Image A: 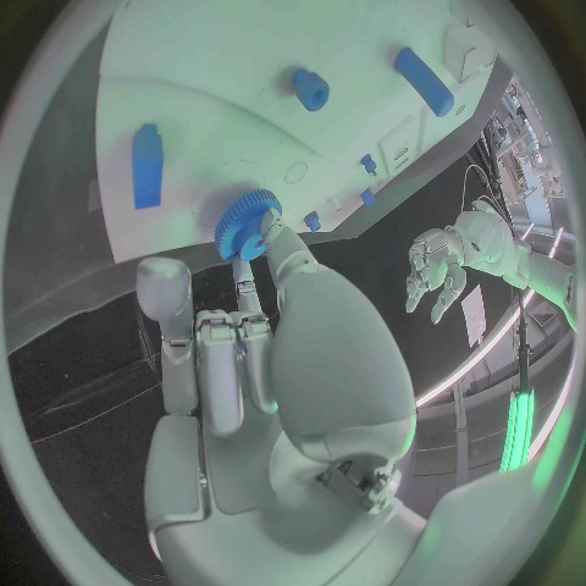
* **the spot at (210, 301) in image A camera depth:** 65.8 cm
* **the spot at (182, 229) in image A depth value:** 11.9 cm
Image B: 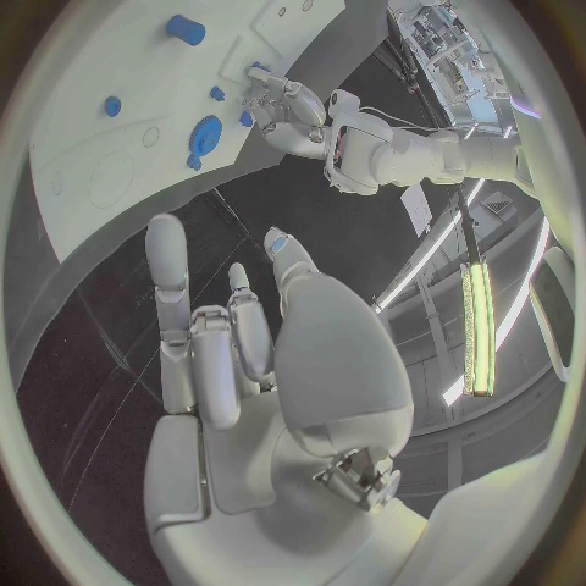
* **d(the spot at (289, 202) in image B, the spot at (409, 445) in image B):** 197.4 cm
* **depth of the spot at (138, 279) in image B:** 54.0 cm
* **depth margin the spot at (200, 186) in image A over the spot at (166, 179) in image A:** 2.1 cm
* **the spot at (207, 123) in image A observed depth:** 6.1 cm
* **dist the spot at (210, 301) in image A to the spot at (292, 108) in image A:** 68.3 cm
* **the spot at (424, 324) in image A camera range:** 82.9 cm
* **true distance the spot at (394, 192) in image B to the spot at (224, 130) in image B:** 113.5 cm
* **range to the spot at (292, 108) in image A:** 7.0 cm
